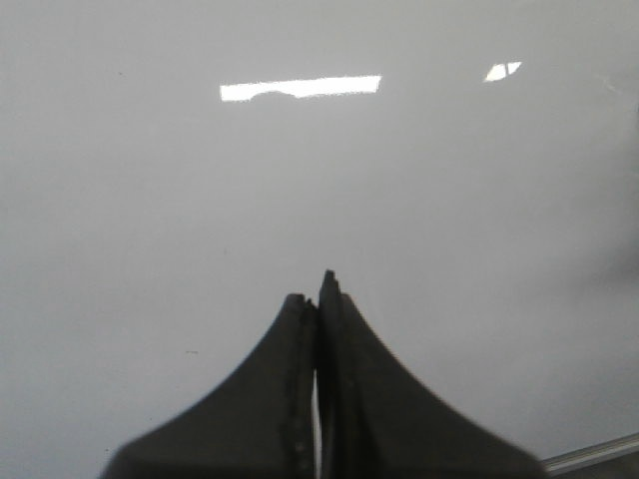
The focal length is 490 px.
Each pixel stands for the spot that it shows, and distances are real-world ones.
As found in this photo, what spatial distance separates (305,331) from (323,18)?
267 mm

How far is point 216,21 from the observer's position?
0.307 metres

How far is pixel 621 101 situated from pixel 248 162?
0.287 metres

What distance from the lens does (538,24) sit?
0.353 m

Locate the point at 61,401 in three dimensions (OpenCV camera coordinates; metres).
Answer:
(-0.167, 0.119, 0.318)

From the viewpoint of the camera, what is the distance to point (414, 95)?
1.127 ft

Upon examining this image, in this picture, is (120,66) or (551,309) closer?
(120,66)

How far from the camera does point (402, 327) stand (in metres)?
0.371

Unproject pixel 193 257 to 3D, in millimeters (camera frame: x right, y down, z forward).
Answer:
(-84, 27, 325)

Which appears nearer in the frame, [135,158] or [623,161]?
[135,158]

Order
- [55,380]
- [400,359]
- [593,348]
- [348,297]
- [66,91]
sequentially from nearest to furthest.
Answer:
[348,297]
[66,91]
[55,380]
[400,359]
[593,348]

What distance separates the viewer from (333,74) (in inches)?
12.94

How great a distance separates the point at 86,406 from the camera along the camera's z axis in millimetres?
323

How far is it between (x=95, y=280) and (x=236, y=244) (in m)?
0.090

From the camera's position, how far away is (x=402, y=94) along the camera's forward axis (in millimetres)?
342

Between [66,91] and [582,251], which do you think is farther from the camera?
[582,251]

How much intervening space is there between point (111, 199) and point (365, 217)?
0.169m

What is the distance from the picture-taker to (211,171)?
0.320 m

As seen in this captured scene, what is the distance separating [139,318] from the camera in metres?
0.322

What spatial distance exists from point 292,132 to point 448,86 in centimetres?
11.7

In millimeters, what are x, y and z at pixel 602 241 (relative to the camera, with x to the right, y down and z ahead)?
(225, 20, 394)

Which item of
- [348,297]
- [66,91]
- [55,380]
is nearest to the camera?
[348,297]

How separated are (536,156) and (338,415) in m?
0.338
